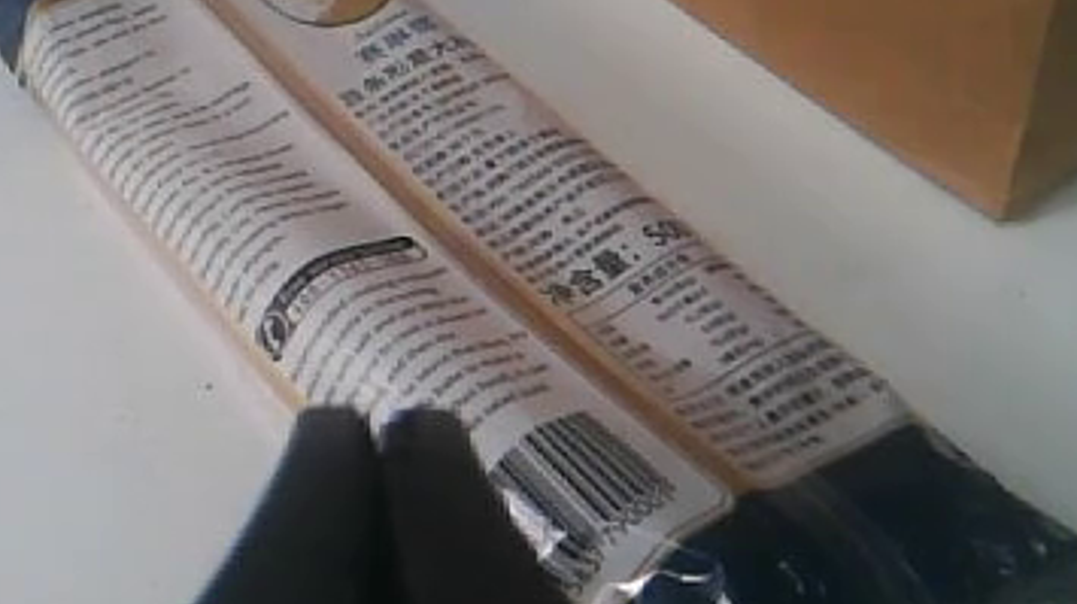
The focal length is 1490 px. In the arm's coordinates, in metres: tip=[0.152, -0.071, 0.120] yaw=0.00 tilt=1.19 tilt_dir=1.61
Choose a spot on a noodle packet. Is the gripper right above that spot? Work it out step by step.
Noodle packet: at (456, 220)
Spot straight below the gripper: below the image
Gap right in the image ≈ 0.008 m
Gap up in the image ≈ 0.128 m
Image right, in the arm's axes = (cos(yaw), sin(yaw)) = (cos(0.00), sin(0.00)) = (1.000, 0.000)
Image up, in the arm's axes = (-sin(yaw), cos(yaw)) = (0.000, 1.000)
Move = gap right · image right + gap up · image up = 0.008 · (1.000, 0.000) + 0.128 · (0.000, 1.000) = (0.008, 0.128) m
Target = tip + move = (0.152, -0.071) + (0.008, 0.128) = (0.160, 0.057) m
Distance to move = √(0.008² + 0.128²) = 0.128 m
Lined up (within 0.02 m)? 0.128 ≥ 0.02, so no
